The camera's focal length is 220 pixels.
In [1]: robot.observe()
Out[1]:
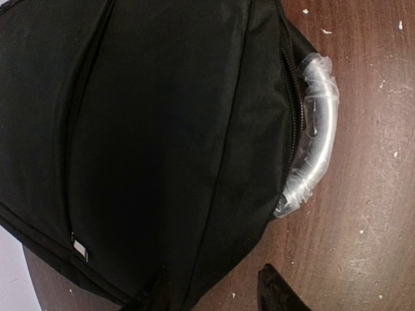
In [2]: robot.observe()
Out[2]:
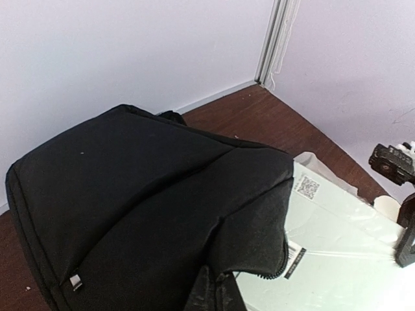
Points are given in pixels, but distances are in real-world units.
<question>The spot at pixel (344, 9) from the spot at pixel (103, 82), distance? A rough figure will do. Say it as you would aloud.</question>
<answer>fifty-six centimetres</answer>
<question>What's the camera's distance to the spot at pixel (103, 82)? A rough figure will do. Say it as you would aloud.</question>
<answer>thirty-five centimetres</answer>
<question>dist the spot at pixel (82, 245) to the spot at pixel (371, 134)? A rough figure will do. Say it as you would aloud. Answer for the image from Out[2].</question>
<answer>sixty-five centimetres</answer>
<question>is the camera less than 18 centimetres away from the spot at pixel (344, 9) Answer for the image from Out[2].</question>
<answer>no</answer>
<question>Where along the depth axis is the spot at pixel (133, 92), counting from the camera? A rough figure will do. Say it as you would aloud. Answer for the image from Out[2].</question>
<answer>forty-one centimetres</answer>
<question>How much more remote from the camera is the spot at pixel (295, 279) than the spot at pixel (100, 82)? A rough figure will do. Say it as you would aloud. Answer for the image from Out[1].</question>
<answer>two centimetres</answer>
